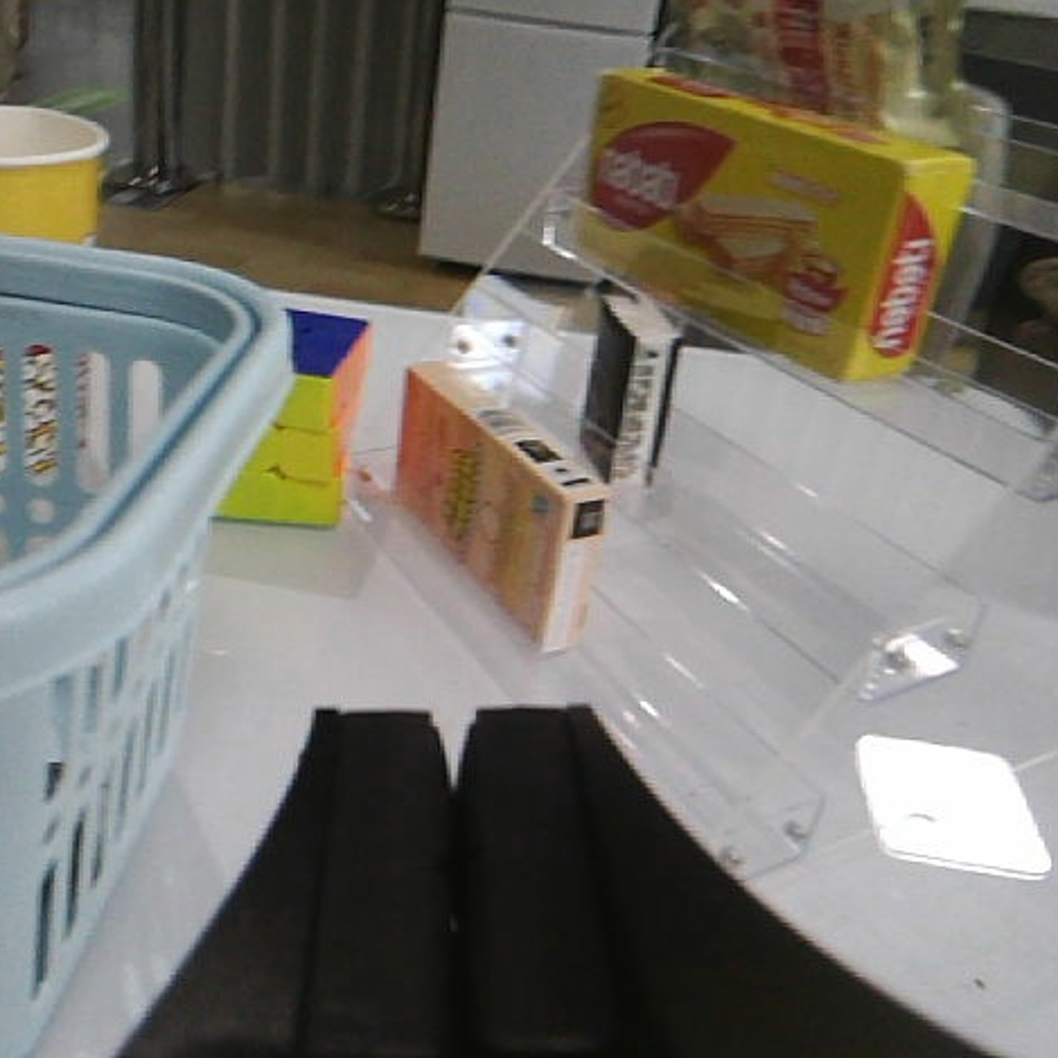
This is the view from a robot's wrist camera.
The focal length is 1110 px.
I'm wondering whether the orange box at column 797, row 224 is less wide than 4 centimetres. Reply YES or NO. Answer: NO
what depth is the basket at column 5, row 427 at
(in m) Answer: 0.400 metres
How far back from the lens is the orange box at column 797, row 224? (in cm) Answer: 45.6 centimetres
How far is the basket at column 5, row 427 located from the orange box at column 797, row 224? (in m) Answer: 0.319 metres
